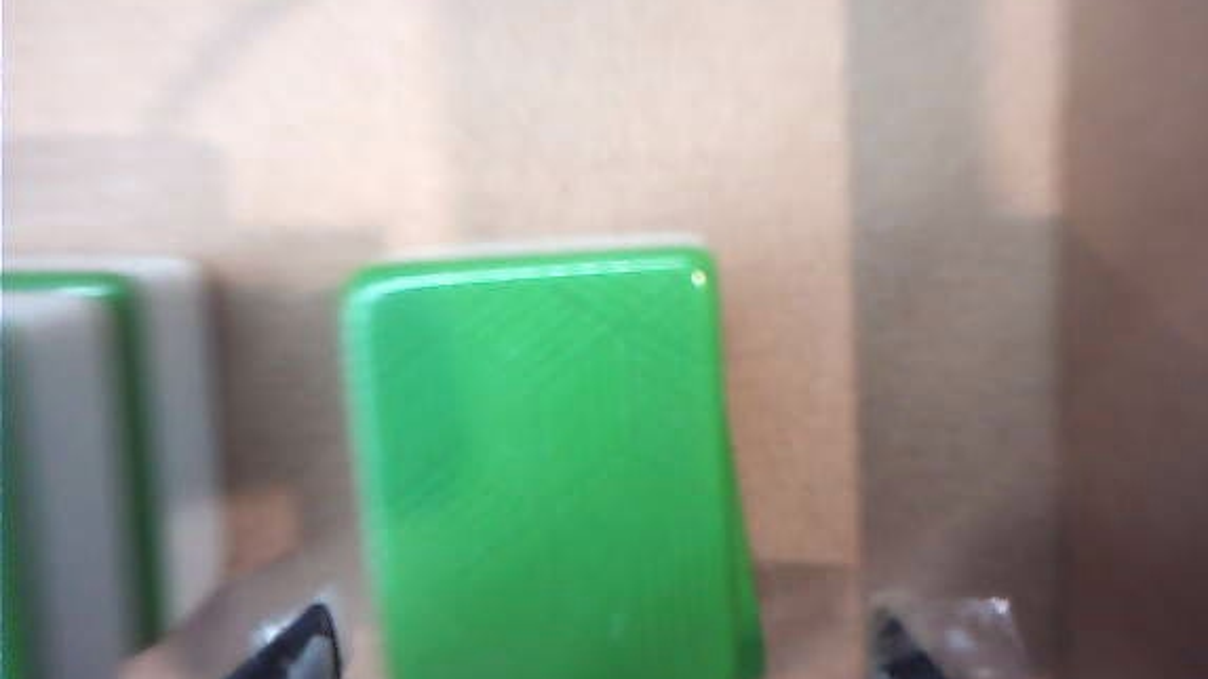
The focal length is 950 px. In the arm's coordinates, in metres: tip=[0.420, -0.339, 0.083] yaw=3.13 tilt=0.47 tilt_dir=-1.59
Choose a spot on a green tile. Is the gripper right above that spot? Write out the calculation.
Green tile: at (551, 479)
Going straight down, the gripper lands at: (599, 645)
Offset right in the picture ≈ -0.003 m
Offset up in the picture ≈ 0.021 m
Picture right, in the arm's axes = (cos(yaw), sin(yaw)) = (cos(3.13), sin(3.13)) = (-1.000, 0.012)
Picture up, in the arm's axes = (-sin(yaw), cos(yaw)) = (-0.012, -1.000)
Move = offset right × picture right + offset up × picture up = -0.003 × (-1.000, 0.012) + 0.021 × (-0.012, -1.000) = (0.003, -0.021) m
New position = tip + move = (0.420, -0.339) + (0.003, -0.021) = (0.423, -0.360) m
Length of the move = √(0.003² + (-0.021)²) = 0.021 m
Lined up (within 0.02 m)? 0.021 ≥ 0.02, so no
